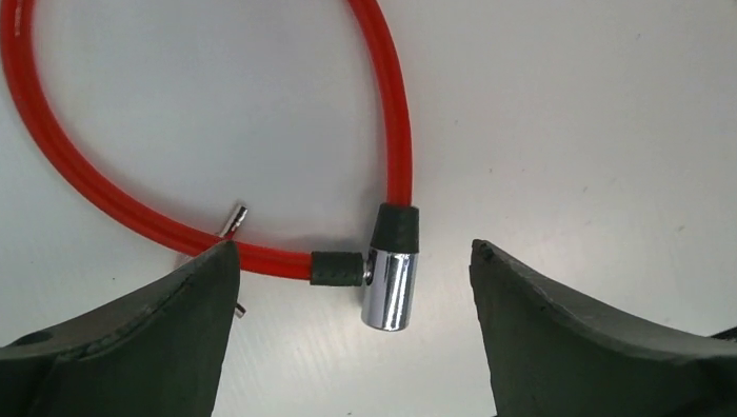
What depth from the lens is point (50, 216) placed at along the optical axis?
0.714 feet

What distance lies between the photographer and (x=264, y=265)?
0.223 m

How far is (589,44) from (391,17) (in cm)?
10.7

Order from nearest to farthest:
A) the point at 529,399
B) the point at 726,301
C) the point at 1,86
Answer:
the point at 529,399 < the point at 1,86 < the point at 726,301

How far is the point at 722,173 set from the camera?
0.259 metres

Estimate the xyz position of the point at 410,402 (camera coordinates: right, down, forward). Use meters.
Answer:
(0.023, 0.108, 0.254)

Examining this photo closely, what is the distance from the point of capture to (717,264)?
26.6cm

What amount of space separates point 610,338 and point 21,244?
0.836 ft

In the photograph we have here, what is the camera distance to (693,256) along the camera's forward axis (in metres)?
0.264

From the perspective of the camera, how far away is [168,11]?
0.212m

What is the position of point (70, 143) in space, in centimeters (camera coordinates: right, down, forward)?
(-14.3, -3.1, 21.2)

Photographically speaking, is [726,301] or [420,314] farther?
[726,301]

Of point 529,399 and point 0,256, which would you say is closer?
point 529,399

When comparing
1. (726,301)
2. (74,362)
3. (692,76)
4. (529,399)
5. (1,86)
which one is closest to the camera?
(74,362)

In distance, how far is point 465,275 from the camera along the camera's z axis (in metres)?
0.248

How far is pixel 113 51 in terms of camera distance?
0.692 ft

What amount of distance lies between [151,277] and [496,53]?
21.2cm

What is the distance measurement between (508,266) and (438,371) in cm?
15.8

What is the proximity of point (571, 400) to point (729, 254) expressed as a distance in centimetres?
25.5

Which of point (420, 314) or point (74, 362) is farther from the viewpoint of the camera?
point (420, 314)

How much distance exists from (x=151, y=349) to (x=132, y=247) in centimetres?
15.9

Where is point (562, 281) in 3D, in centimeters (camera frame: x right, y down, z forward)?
(10.8, 4.1, 25.6)

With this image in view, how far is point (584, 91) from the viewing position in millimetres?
242
